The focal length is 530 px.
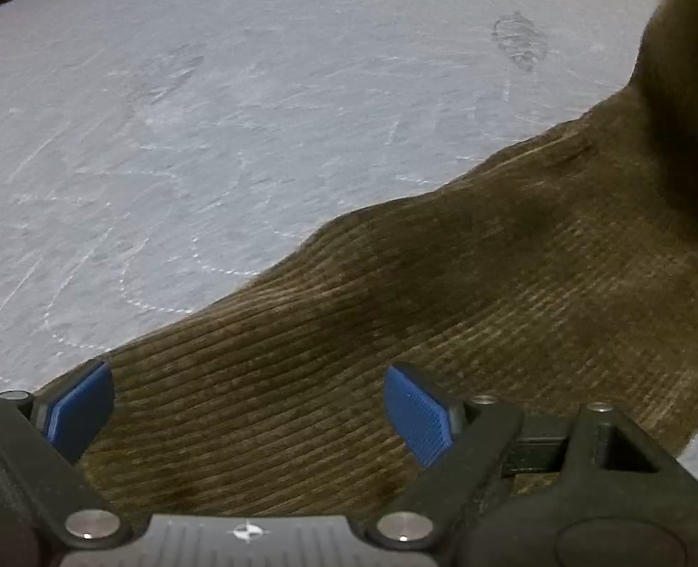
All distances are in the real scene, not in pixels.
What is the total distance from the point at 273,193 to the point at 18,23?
500 mm

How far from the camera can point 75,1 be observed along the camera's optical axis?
579mm

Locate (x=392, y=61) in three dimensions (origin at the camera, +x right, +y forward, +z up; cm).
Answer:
(4.9, 49.6, 21.9)

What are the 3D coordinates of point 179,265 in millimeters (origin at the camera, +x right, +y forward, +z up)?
(-108, 325, 11)

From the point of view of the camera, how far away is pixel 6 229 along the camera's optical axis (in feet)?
1.067

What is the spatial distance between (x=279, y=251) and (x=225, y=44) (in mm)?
289

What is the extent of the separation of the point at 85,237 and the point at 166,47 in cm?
27.5

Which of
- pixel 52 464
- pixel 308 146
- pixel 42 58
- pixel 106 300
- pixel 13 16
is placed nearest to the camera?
pixel 52 464

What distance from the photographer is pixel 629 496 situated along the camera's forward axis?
0.224 ft

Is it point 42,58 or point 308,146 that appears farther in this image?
point 42,58

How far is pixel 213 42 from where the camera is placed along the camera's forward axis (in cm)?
50.1

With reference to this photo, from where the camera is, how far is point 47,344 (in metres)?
0.276

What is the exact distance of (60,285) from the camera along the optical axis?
0.303 meters

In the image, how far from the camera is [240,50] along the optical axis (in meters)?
0.493

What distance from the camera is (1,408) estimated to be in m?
0.083

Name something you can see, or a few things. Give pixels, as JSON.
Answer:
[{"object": "pants", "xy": [410, 335]}]

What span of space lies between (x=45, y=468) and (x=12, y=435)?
1.4 centimetres

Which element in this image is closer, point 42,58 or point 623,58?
point 42,58
